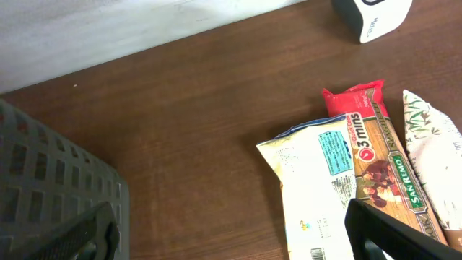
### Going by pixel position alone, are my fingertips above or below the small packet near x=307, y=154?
below

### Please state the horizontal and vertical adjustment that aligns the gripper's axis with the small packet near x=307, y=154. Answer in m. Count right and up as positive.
+0.105, -0.102

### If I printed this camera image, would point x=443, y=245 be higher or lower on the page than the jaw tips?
lower

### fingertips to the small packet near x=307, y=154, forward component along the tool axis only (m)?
0.208

